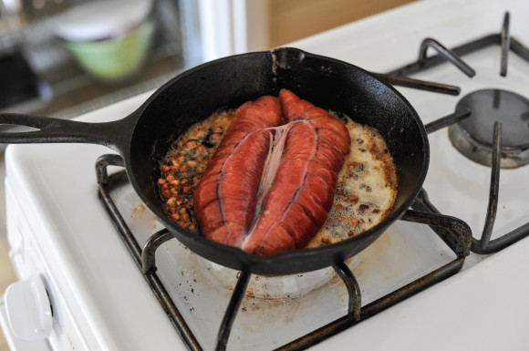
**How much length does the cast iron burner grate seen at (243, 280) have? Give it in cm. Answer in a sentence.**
The physical length of the cast iron burner grate seen at (243, 280) comes to roughly 27.0 cm.

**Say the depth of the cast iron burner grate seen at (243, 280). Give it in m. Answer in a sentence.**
Measured from the camera, the cast iron burner grate seen at (243, 280) is 0.667 m away.

